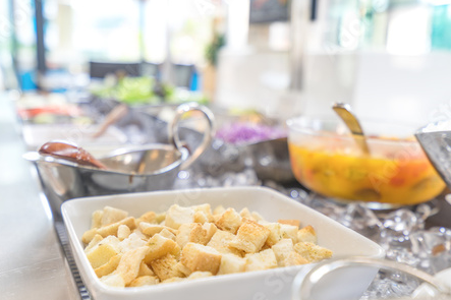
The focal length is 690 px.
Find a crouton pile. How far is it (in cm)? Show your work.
Position in the image: (193, 244)
Edge pixels: (86, 246), (326, 248)
Size in the image = √((326 − 86)² + (248 − 246)²) = 240 px
Actual size ≈ 18.5 cm
Depth = focal length × actual size / size in the image = 690 × 18.5 / 240 = 53.2 cm
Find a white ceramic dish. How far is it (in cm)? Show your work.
Position in the image: (69, 135)
Edge pixels: (21, 133), (125, 136)
Size in the image = √((125 − 21)² + (136 − 133)²) = 104 px
Actual size ≈ 15.8 cm
Depth = focal length × actual size / size in the image = 690 × 15.8 / 104 = 104.8 cm
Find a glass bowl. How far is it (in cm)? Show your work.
Position in the image: (358, 168)
Edge pixels: (289, 145), (444, 184)
Size in the image = √((444 − 289)² + (184 − 145)²) = 160 px
Actual size ≈ 17.1 cm
Depth = focal length × actual size / size in the image = 690 × 17.1 / 160 = 73.7 cm
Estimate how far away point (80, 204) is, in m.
0.597
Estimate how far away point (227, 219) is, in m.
0.573
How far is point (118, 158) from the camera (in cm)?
73.2
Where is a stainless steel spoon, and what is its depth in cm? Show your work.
Position in the image: (352, 125)
Edge pixels: (338, 103), (369, 154)
Size in the image = √((369 − 338)² + (154 − 103)²) = 60 px
Actual size ≈ 6.3 cm
Depth = focal length × actual size / size in the image = 690 × 6.3 / 60 = 72.5 cm
